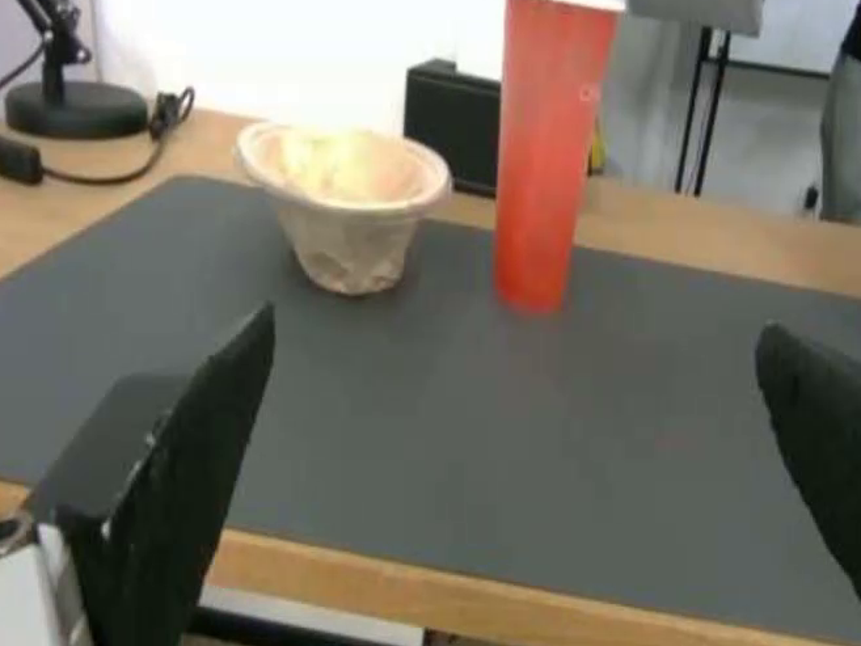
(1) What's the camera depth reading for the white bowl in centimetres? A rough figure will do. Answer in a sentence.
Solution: Looking through the camera, the white bowl is about 40 centimeters away.
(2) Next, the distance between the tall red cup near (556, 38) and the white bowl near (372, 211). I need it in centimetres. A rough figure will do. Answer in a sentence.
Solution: The 3D distance between the tall red cup near (556, 38) and the white bowl near (372, 211) comes to 15 centimeters.
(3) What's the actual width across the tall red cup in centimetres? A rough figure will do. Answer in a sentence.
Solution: The real width of the tall red cup is roughly 6 centimeters.
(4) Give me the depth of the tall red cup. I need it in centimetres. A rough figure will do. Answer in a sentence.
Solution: Measured from the camera, the tall red cup is 42 centimeters away.
